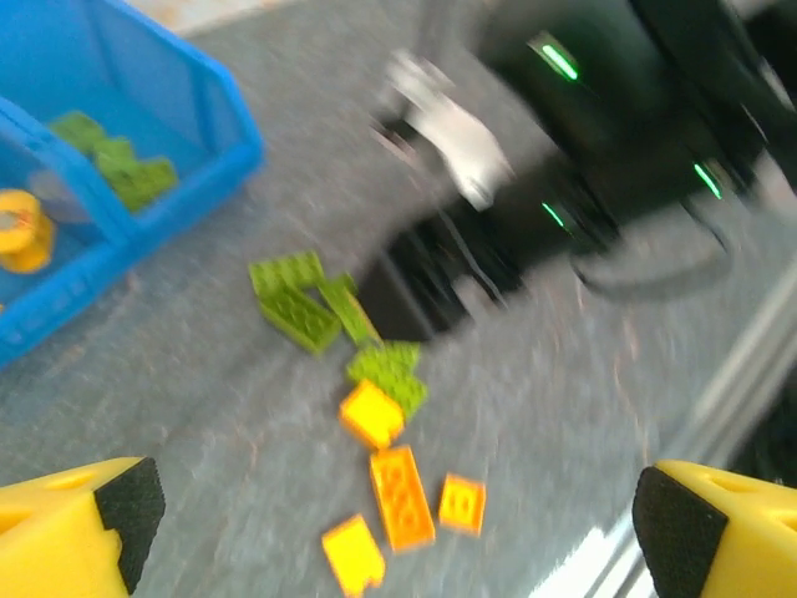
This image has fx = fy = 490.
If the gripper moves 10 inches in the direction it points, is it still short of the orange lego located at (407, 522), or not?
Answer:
No
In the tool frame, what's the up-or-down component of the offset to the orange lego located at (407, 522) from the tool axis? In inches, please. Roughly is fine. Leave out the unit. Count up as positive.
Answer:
-9
